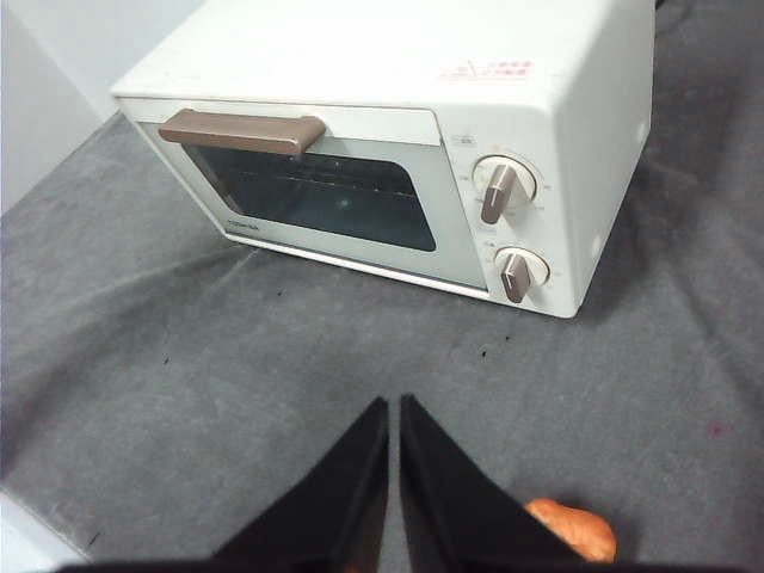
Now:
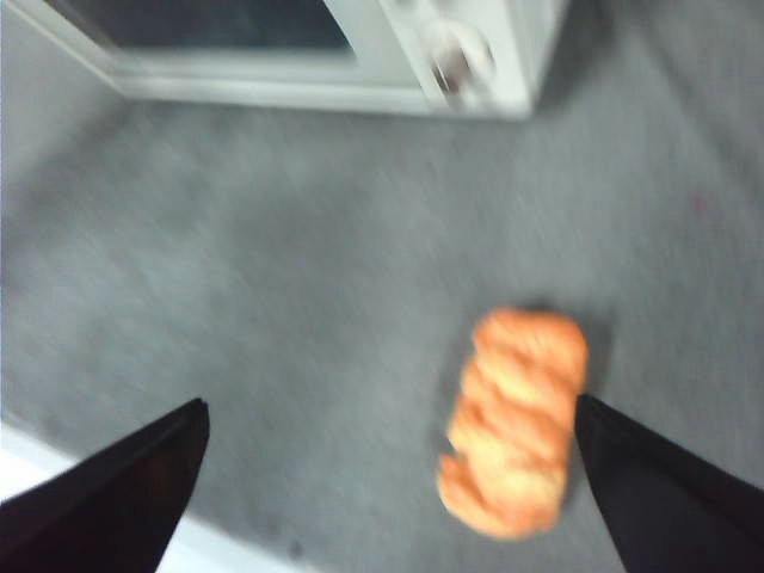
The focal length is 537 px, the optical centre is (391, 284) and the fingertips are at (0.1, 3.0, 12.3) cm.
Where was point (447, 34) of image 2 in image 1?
[518, 259]
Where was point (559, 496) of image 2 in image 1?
out of view
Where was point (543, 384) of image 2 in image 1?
out of view
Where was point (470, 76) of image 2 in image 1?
[531, 290]
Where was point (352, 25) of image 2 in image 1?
[443, 239]
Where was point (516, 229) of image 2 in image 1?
[556, 423]
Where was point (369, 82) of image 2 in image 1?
[445, 278]
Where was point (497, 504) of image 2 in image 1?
out of view
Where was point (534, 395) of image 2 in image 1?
out of view
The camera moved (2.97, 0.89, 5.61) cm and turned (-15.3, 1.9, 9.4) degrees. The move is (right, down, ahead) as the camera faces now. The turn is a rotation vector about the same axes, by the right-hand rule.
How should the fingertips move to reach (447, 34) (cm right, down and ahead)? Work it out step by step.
Same point in image 1: (518, 259)
Lens distortion: small
With the camera's turn undone = (518, 259) rotated by (15.3, -1.9, -9.4) degrees = (488, 91)
Parallax in y = 91 - 34 = 57 px
Pixels from centre = 91 - 284 = -193 px
Depth = (focal length × move down - pixels from centre × move ahead) / parallax = (537 × 0.89 - (-193) × 5.61) / 57 = (477.93 - (-1082.73)) / 57 = 1560.66 / 57 = 27.4 cm
Right of the camera = (x - centre x) × depth / focal length = (447 - 391) × 27.4 / 537 = 2.9 cm
Down from the camera = (y - centre y) × depth / focal length = (34 - 284) × 27.4 / 537 = -12.8 cm
From the fingertips = (right, down, depth) - fingertips = (2.9, -12.8, 27.4) - (0.1, 3.0, 12.3) = (2.8, -15.8, 15.1) cm
If I closed now, would that point be between the fingertips? no
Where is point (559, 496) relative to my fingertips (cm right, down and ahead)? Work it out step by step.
Same point in image 1: out of view, so can't triangulate
Estimated depth ≈ 25.0 cm
Right of the camera = (x - centre x) × depth / focal length = (559 - 391) × 25.0 / 537 = 7.8 cm
Down from the camera = (y - centre y) × depth / focal length = (496 - 284) × 25.0 / 537 = 9.9 cm
From the fingertips = (right, down, depth) - fingertips = (7.8, 9.9, 25.0) - (0.1, 3.0, 12.3) = (7.7, 6.9, 12.7) cm
If I closed now, would that point be between the fingertips? no
